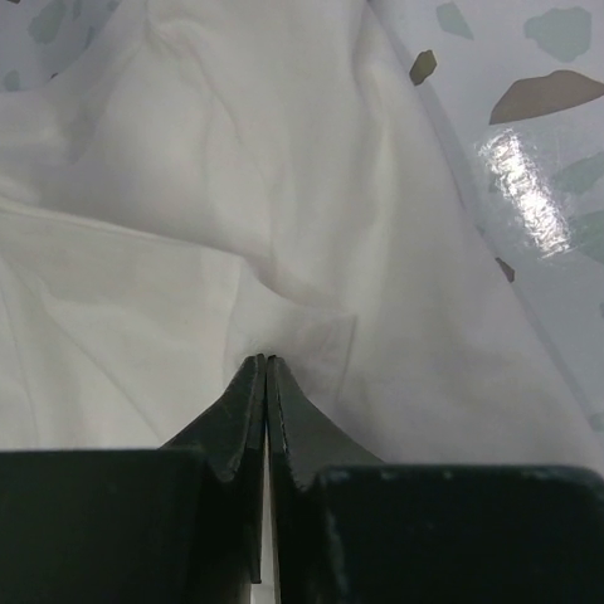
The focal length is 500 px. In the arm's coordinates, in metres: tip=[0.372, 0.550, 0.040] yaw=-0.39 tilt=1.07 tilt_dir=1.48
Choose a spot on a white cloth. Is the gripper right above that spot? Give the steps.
White cloth: pixel (225, 189)
Spot straight below the gripper: (289, 369)
Gap right in the image ≈ -0.021 m
Gap up in the image ≈ 0.063 m
Image right, in the arm's axes = (cos(yaw), sin(yaw)) = (cos(-0.39), sin(-0.39)) = (0.925, -0.380)
Image up, in the arm's axes = (-sin(yaw), cos(yaw)) = (0.380, 0.925)
Move = gap right · image right + gap up · image up = -0.021 · (0.925, -0.380) + 0.063 · (0.380, 0.925) = (0.005, 0.066) m
New position = tip + move = (0.372, 0.550) + (0.005, 0.066) = (0.377, 0.616) m
Length of the move = √(0.005² + 0.066²) = 0.066 m
Lined up (within 0.02 m)? 0.066 ≥ 0.02, so no
